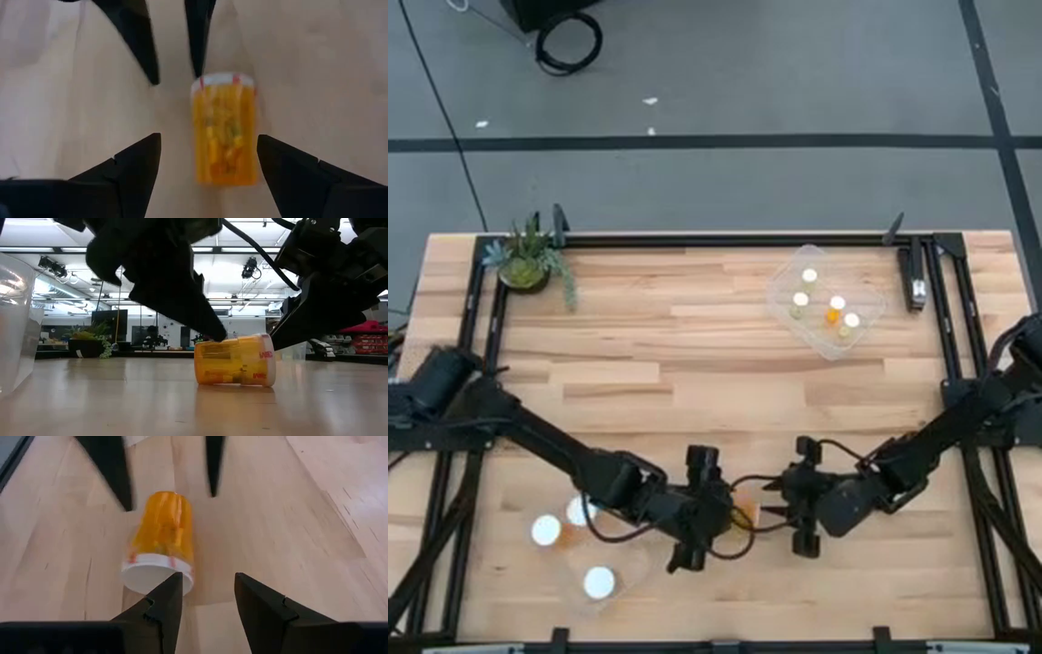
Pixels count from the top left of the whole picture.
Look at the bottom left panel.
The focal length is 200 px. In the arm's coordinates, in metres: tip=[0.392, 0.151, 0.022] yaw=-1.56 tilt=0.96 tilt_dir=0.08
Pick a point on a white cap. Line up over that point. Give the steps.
White cap: at (147, 576)
Spot straight below the gripper: (211, 597)
Offset right in the image: about -0.035 m
Offset up in the image: about -0.001 m
Image right, in the arm's axes = (cos(yaw), sin(yaw)) = (cos(-1.56), sin(-1.56)) = (0.011, -1.000)
Image up, in the arm's axes = (-sin(yaw), cos(yaw)) = (1.000, 0.011)
Move = offset right * image right + offset up * image up = -0.035 * (0.011, -1.000) + (-0.001) * (1.000, 0.011) = (-0.001, 0.035) m
Target = tip + move = (0.392, 0.151) + (-0.001, 0.035) = (0.391, 0.186) m
Distance to move = sqrt((-0.001)^2 + 0.035^2) = 0.035 m
Lined up to begin with (within 0.02 m)? 0.035 >= 0.02, so no
